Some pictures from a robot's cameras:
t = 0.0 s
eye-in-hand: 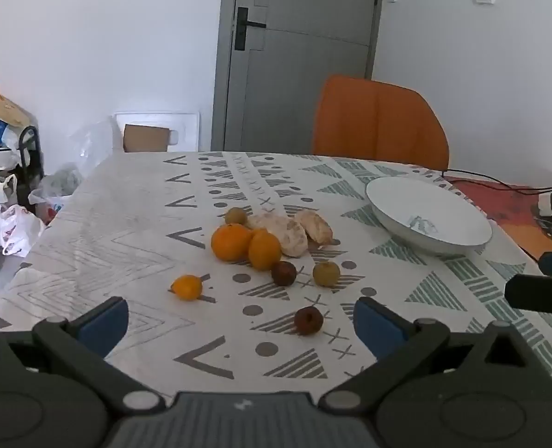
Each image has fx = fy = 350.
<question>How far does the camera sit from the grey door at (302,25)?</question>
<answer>160.3 cm.</answer>
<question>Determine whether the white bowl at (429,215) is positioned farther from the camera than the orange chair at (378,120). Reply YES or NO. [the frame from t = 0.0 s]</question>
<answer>NO.</answer>
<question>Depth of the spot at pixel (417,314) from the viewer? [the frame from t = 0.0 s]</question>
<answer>32.4 cm.</answer>
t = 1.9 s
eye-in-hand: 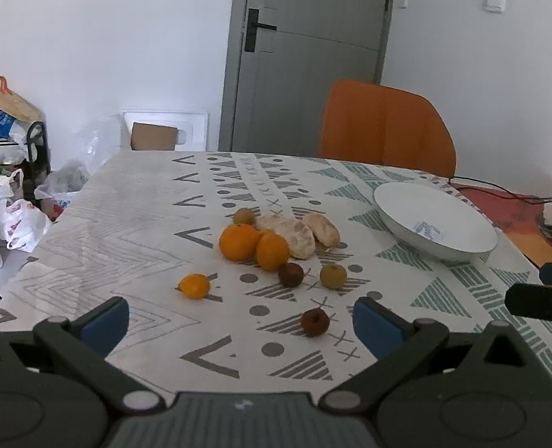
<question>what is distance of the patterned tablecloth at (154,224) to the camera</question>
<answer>39.6 cm.</answer>
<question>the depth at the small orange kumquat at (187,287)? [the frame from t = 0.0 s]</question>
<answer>29.8 cm.</answer>
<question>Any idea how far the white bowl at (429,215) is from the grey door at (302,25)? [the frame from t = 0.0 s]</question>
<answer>149.9 cm.</answer>
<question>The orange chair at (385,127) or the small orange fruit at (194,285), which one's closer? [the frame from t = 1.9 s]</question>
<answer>The small orange fruit.</answer>
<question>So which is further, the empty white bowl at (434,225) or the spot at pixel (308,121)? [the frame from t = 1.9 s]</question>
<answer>The spot at pixel (308,121).</answer>
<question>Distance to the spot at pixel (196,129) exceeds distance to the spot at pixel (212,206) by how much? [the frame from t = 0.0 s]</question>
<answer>129.1 cm.</answer>
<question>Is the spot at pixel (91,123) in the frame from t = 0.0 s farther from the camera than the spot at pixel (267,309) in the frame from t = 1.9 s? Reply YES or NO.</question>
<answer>YES.</answer>
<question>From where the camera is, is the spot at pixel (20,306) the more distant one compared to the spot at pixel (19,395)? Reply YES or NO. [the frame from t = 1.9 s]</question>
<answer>YES.</answer>
